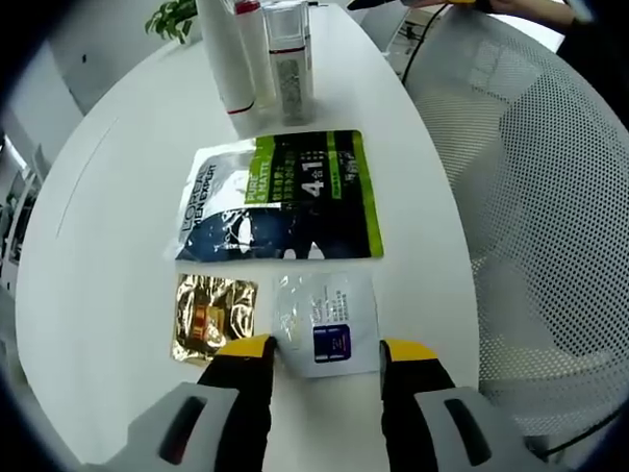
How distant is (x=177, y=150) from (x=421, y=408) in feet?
0.924

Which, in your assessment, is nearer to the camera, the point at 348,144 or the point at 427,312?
the point at 427,312

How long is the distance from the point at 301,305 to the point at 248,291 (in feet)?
0.117

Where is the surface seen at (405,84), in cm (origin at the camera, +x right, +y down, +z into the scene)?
(12.8, -22.0, 24.3)

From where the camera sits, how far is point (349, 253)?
0.141 meters

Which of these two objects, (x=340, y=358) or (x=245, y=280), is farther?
(x=245, y=280)

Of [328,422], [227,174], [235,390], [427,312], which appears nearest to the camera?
[235,390]

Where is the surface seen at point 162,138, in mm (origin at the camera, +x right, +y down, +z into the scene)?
(-197, -127, 214)

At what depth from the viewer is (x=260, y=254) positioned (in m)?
0.141

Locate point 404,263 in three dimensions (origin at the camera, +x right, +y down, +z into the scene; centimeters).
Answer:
(6.1, 1.8, 13.9)

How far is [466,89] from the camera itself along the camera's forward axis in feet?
0.507

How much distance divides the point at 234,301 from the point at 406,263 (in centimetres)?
11.7

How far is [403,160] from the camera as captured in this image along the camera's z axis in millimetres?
175

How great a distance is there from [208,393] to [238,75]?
20.2 centimetres

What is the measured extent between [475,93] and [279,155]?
0.697 feet

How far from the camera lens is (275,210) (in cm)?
15.3

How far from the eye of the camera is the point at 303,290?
135 millimetres

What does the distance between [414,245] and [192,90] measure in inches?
15.58

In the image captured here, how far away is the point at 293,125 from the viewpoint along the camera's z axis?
0.646 feet

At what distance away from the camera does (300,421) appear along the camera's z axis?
0.329 feet

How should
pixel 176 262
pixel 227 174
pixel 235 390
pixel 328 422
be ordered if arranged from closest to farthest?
pixel 235 390
pixel 328 422
pixel 176 262
pixel 227 174

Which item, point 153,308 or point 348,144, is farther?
point 348,144

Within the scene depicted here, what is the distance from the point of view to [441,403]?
0.147 ft
